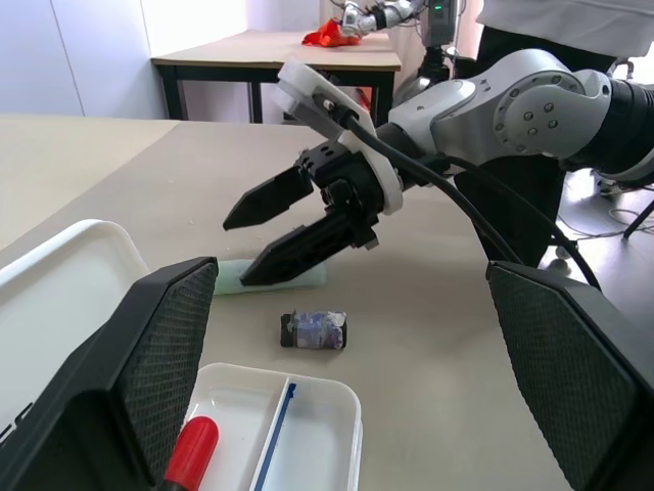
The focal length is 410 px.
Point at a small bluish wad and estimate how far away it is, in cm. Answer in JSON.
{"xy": [305, 329], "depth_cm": 24.6}
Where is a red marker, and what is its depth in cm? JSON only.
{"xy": [196, 444], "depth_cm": 18.2}
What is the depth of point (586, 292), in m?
0.073
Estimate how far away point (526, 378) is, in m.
0.084
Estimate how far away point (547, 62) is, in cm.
23.5
